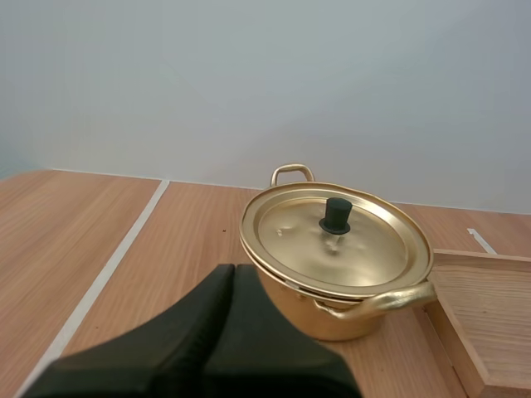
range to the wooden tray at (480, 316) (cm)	30.1
